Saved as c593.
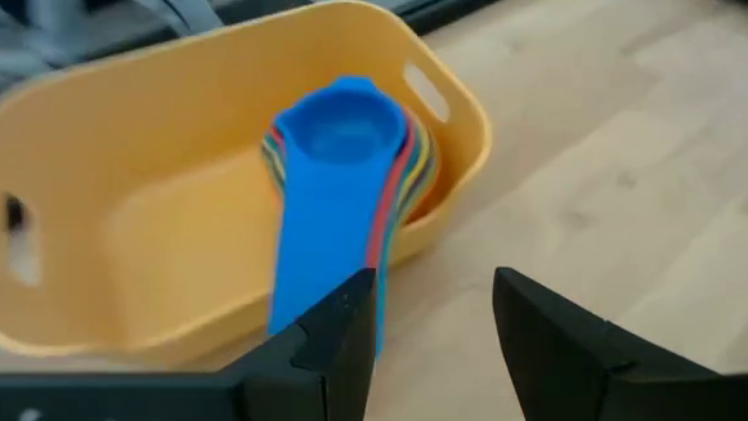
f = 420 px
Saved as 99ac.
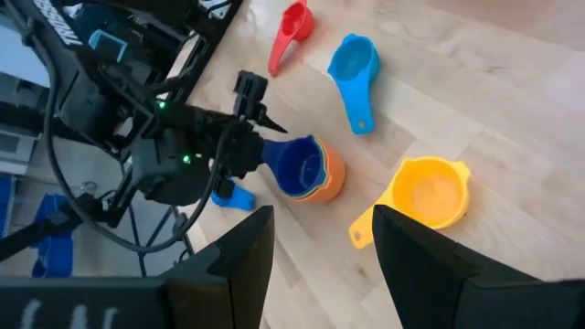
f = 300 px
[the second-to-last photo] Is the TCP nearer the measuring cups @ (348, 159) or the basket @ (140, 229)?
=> The measuring cups
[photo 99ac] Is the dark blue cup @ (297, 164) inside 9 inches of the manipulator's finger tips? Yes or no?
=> No
